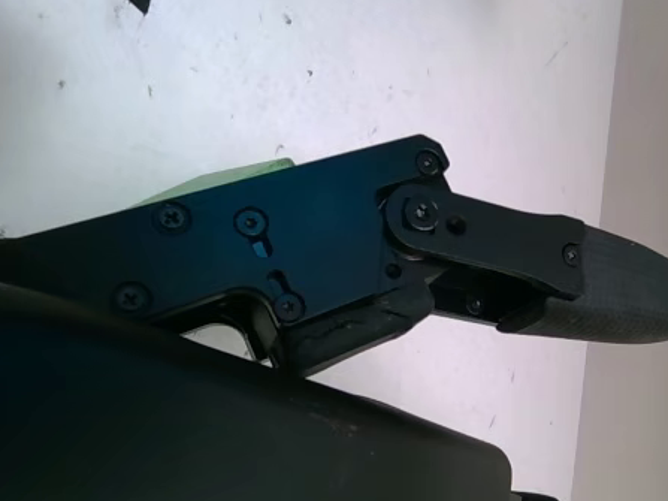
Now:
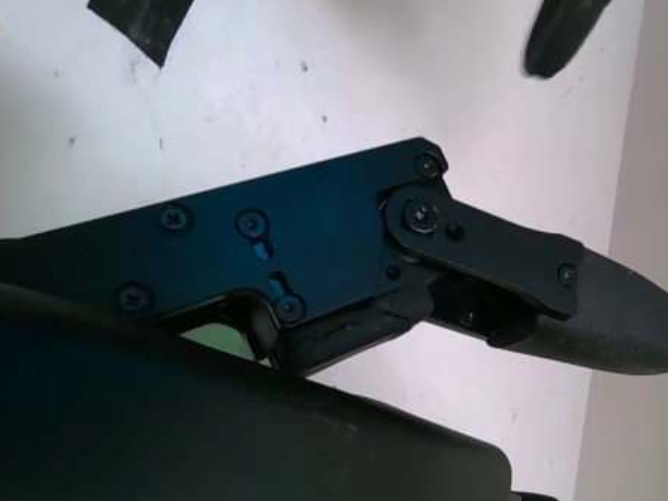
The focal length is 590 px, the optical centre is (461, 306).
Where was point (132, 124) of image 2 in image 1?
[119, 70]
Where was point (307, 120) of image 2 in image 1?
[293, 73]
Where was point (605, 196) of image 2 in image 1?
[595, 163]
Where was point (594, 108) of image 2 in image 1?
[580, 74]
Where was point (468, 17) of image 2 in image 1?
out of view
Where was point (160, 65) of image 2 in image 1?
[144, 11]
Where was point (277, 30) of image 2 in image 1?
out of view
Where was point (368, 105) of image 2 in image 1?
[353, 61]
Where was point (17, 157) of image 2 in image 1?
[7, 98]
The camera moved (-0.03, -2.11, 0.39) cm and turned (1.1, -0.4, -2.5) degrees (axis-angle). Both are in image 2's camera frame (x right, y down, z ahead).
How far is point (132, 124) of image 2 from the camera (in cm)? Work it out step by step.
Same point in image 1: (119, 70)
Lens distortion: small
Without the rotation = (119, 70) rotated by (-1.1, 0.4, 2.5) degrees = (137, 70)
Parallax in y = 70 − 124 = -54 px
Pixels from centre = 70 − 306 = -236 px
Depth = (focal length × move down − pixels from centre × move ahead) / parallax = (590 × (-2.11) − (-236) × 0.39) / (-54) = (-1244.9 − (-92.04)) / (-54) = -1152.86 / (-54) = 21.3 cm
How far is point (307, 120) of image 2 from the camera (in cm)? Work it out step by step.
Same point in image 1: (293, 73)
Lens distortion: small
Without the rotation = (293, 73) rotated by (-1.1, 0.4, 2.5) degrees = (309, 79)
Parallax in y = 79 − 120 = -41 px
Pixels from centre = 79 − 306 = -227 px
Depth = (focal length × move down − pixels from centre × move ahead) / parallax = (590 × (-2.11) − (-227) × 0.39) / (-41) = (-1244.9 − (-88.53)) / (-41) = -1156.37 / (-41) = 28.2 cm
